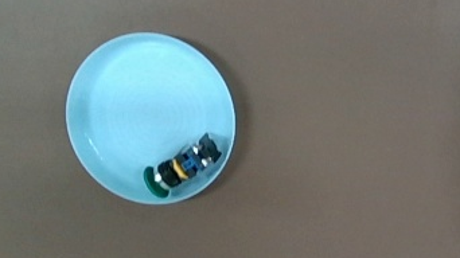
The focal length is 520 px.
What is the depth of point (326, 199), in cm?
56.8
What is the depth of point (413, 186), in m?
0.558
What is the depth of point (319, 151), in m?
0.560
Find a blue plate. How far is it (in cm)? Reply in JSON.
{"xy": [147, 94], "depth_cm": 56.2}
